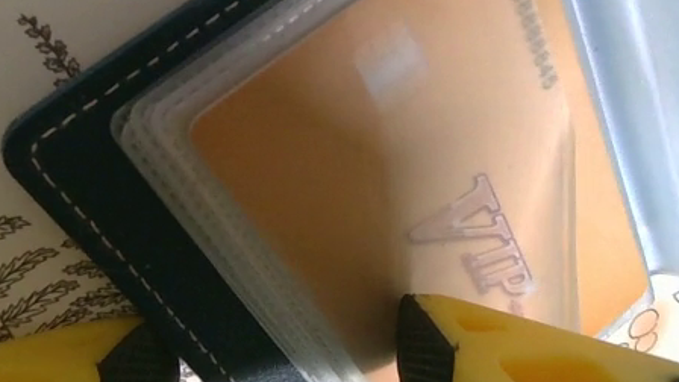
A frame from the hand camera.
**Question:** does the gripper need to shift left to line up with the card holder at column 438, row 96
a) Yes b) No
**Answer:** b) No

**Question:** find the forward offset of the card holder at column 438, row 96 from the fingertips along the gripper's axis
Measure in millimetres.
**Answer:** 12 millimetres

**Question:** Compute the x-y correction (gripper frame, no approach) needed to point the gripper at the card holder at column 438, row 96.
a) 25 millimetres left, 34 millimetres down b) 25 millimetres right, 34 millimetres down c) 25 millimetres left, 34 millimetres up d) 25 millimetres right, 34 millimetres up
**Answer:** d) 25 millimetres right, 34 millimetres up

